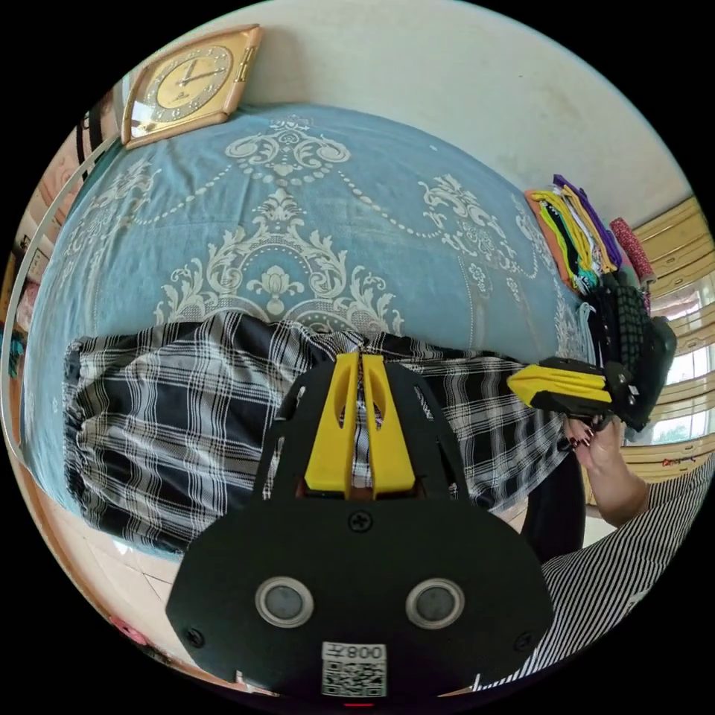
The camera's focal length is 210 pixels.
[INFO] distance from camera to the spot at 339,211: 0.278 m
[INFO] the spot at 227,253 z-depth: 0.220 m
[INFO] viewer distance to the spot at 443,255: 0.323 m
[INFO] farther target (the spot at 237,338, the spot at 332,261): The spot at 332,261
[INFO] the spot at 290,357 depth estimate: 0.208 m
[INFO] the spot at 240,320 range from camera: 0.198 m
